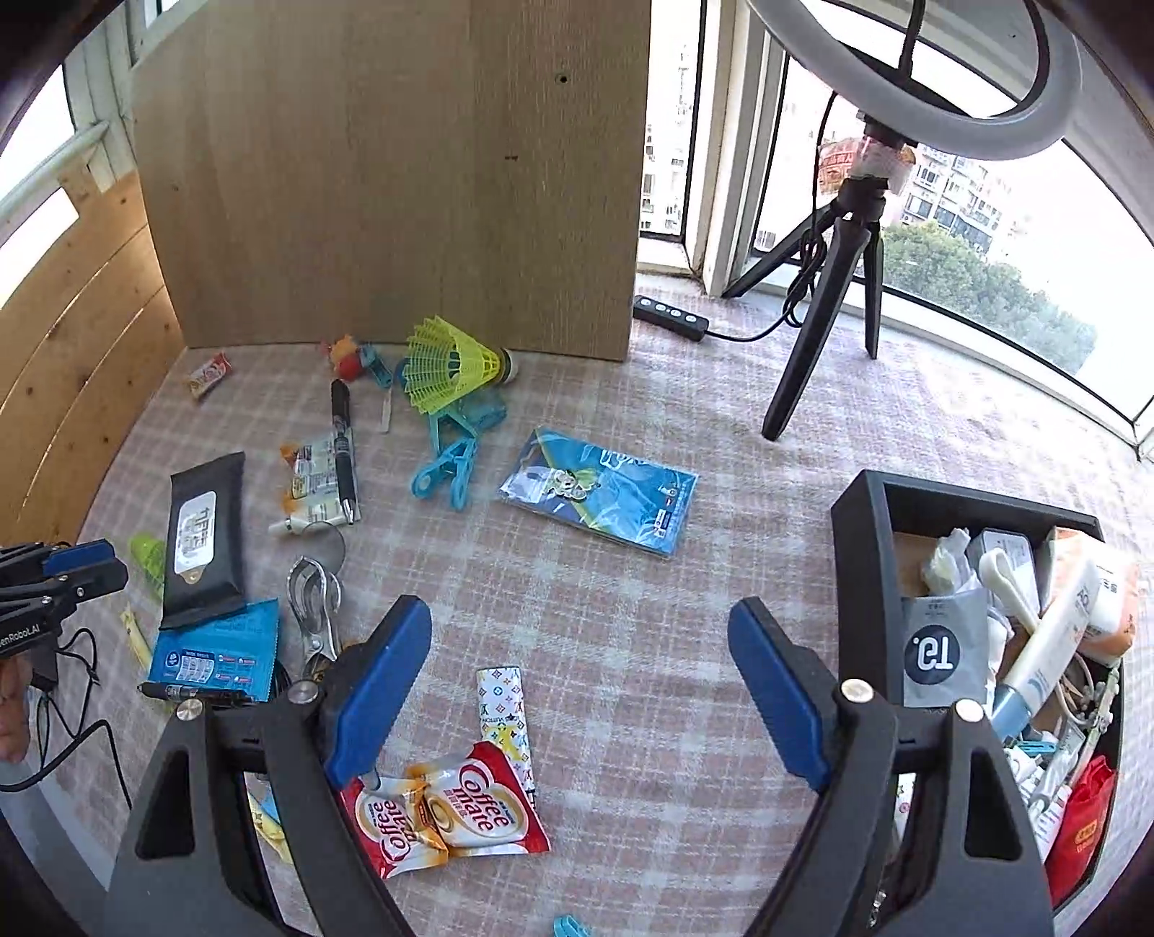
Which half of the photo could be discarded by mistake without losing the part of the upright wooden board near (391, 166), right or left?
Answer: right
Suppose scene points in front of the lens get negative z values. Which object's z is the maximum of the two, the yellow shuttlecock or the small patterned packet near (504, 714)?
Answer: the small patterned packet
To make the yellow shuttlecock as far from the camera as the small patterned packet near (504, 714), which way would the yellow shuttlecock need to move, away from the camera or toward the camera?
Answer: toward the camera
